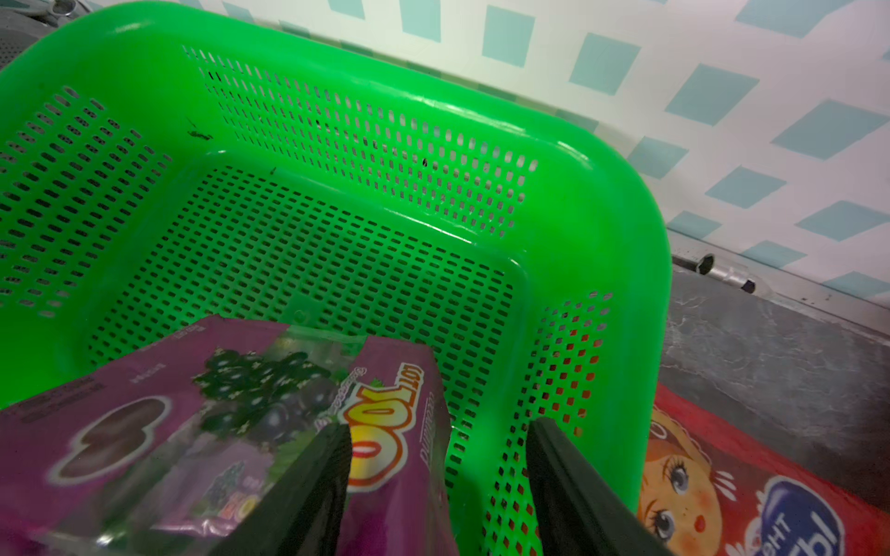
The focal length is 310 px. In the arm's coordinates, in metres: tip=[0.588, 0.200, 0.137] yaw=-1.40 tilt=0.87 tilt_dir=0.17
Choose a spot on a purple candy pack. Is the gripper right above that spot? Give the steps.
Purple candy pack: pixel (192, 423)
Going straight down, the gripper lands at: (440, 439)
Offset right in the image: about -0.088 m
Offset up in the image: about 0.006 m
Image right, in the arm's axes = (cos(yaw), sin(yaw)) = (cos(-1.40), sin(-1.40)) = (0.170, -0.985)
Image up, in the arm's axes = (-sin(yaw), cos(yaw)) = (0.985, 0.170)
Move = offset right * image right + offset up * image up = -0.088 * (0.170, -0.985) + 0.006 * (0.985, 0.170) = (-0.009, 0.088) m
New position = tip + move = (0.588, 0.200) + (-0.009, 0.088) = (0.579, 0.288) m
Length of the move = sqrt((-0.009)^2 + 0.088^2) = 0.088 m
Lined up (within 0.02 m)? 0.088 >= 0.02, so no
